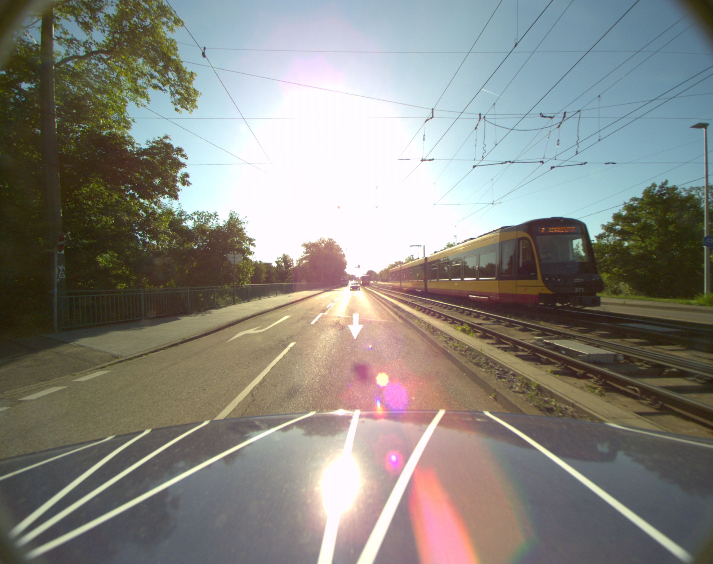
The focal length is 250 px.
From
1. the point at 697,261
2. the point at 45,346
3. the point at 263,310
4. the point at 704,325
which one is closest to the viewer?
the point at 45,346

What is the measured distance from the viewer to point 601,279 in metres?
7.43

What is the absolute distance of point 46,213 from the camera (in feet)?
28.4

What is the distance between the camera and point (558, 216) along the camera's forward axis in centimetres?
811

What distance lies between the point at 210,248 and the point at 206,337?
33.1ft

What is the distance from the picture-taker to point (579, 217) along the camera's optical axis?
25.8 ft

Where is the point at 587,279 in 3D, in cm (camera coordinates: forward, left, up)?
(742, -681, 16)

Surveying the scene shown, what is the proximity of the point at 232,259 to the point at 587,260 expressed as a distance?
62.2 feet

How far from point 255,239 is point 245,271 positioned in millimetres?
3101

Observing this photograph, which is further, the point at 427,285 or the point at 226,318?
the point at 427,285

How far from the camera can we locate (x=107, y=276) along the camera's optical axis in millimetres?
12246

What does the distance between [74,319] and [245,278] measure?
467 inches

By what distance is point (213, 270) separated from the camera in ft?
55.3

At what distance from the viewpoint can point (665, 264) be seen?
717 inches

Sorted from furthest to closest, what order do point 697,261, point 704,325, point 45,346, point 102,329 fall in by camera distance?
point 697,261 > point 102,329 > point 704,325 > point 45,346

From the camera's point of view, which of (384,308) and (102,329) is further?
(384,308)

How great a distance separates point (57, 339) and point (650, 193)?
38542 mm

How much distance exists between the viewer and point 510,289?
9564mm

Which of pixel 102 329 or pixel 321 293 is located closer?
pixel 102 329

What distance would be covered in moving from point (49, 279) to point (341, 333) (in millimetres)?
10383

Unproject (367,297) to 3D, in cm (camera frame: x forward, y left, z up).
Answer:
(2292, -86, -116)

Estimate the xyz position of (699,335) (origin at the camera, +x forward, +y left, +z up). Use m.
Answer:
(5.79, -7.90, -1.18)

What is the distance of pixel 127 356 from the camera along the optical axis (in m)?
6.06
